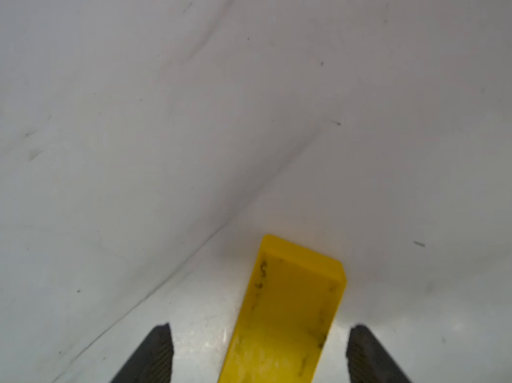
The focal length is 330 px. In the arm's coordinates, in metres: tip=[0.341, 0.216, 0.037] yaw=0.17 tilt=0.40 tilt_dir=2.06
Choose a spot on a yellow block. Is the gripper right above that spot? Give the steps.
Yellow block: pixel (292, 298)
Going straight down, the gripper lands at: (264, 326)
Gap right in the picture ≈ 0.010 m
Gap up in the picture ≈ 0.009 m
Picture right, in the arm's axes = (cos(yaw), sin(yaw)) = (cos(0.17), sin(0.17)) = (0.986, 0.169)
Picture up, in the arm's axes = (-sin(yaw), cos(yaw)) = (-0.169, 0.986)
Move = gap right × picture right + gap up × picture up = 0.010 × (0.986, 0.169) + 0.009 × (-0.169, 0.986) = (0.008, 0.011) m
Goal = tip + move = (0.341, 0.216) + (0.008, 0.011) = (0.349, 0.227) m
Length of the move = √(0.008² + 0.011²) = 0.014 m
Lined up (within 0.02 m)? 0.014 < 0.02, so yes
